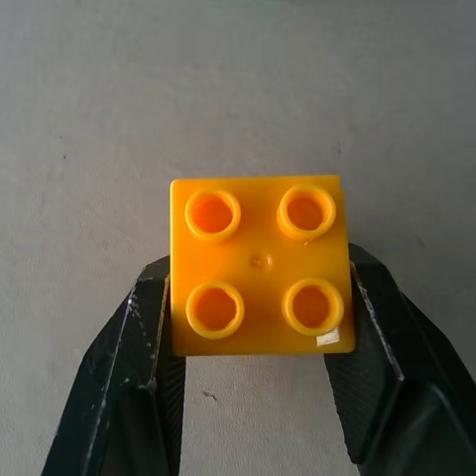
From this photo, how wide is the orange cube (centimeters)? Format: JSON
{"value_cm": 3.3}
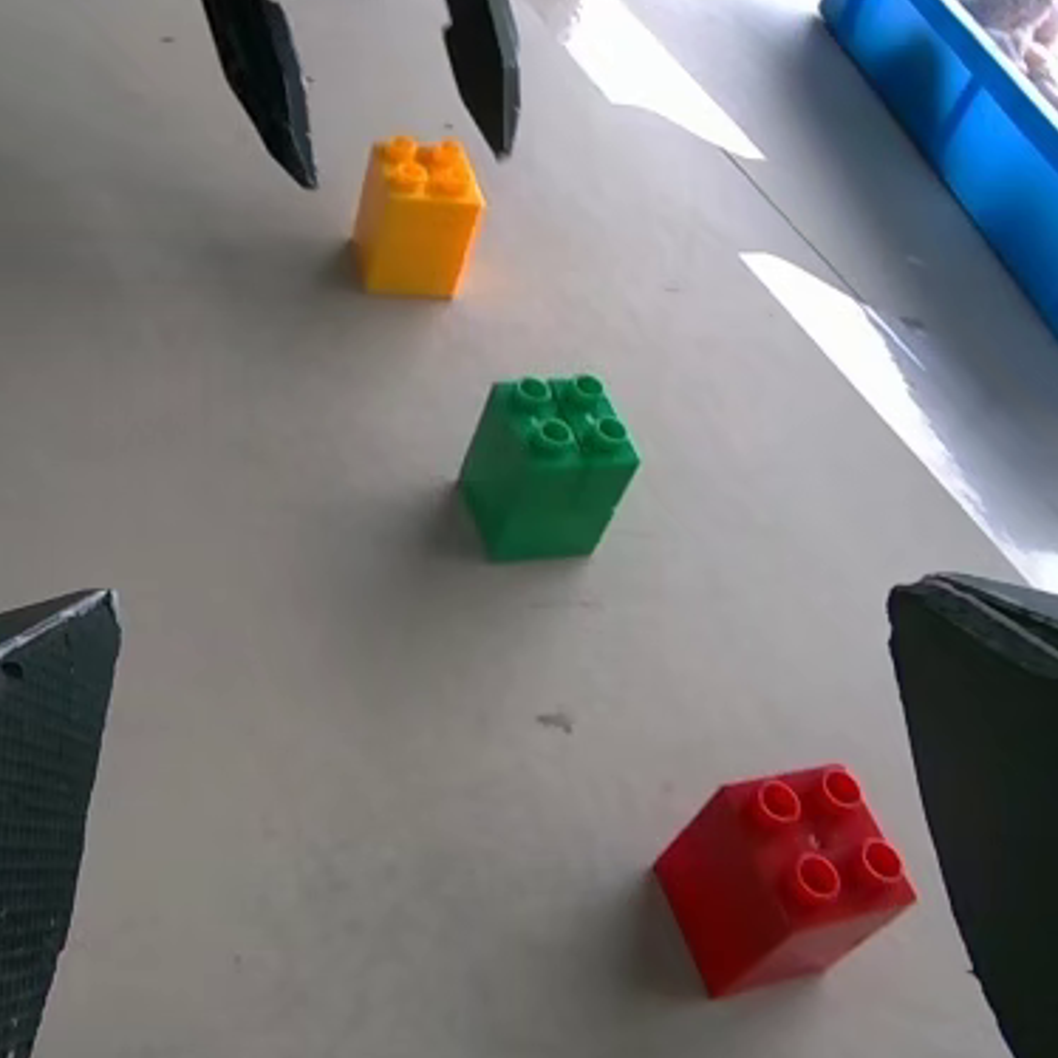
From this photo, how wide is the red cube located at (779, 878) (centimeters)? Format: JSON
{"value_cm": 4.6}
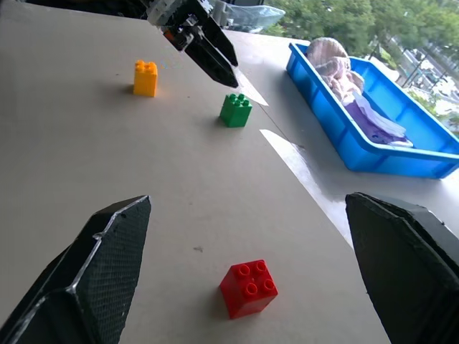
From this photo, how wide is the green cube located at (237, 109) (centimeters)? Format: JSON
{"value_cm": 3.9}
